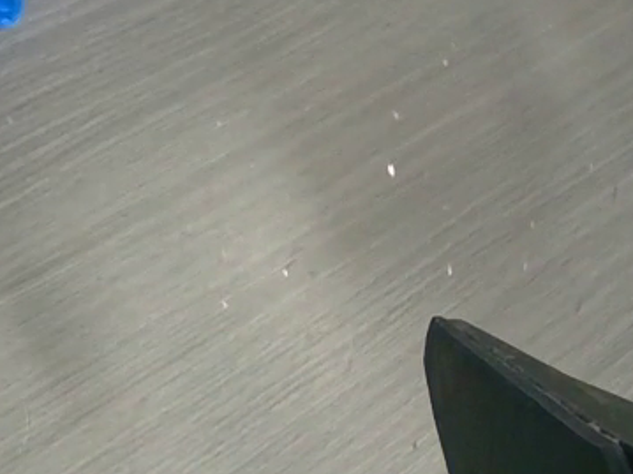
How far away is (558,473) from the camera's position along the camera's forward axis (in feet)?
0.320

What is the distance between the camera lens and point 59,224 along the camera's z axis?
32.6 centimetres

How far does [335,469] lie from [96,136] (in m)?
0.198

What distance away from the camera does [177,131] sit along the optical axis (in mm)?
353

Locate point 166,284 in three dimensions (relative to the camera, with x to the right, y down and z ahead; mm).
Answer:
(-70, 22, 346)

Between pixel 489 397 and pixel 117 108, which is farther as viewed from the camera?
pixel 117 108

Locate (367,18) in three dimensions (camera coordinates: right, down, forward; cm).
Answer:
(2.5, -11.5, 40.5)

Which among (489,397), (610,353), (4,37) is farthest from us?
(610,353)

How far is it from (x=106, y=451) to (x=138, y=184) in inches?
4.76

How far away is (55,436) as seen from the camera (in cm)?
31.9

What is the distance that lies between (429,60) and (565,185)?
110 millimetres

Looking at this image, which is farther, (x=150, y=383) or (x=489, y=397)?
(x=150, y=383)

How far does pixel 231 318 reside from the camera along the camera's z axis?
35.9 centimetres

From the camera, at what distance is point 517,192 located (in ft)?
1.444

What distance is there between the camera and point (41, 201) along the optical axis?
1.059ft

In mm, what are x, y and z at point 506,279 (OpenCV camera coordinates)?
(102, 23, 433)

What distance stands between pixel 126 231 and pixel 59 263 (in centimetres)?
3.3

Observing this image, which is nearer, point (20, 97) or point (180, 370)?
point (20, 97)

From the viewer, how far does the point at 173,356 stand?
345 millimetres

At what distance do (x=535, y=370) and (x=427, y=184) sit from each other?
305 mm

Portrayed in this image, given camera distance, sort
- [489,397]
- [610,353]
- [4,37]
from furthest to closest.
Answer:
[610,353] > [4,37] > [489,397]

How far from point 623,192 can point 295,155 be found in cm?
21.3

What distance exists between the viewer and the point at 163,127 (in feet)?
1.149
